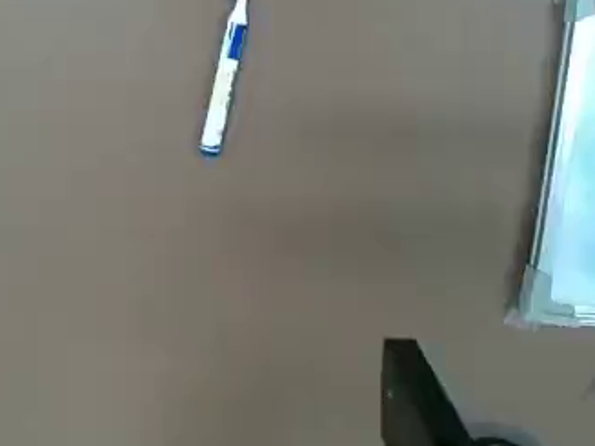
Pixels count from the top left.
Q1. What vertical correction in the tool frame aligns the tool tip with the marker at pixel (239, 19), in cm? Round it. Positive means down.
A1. -8

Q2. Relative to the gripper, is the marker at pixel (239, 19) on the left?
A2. No

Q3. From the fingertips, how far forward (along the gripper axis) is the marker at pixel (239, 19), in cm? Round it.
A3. 41

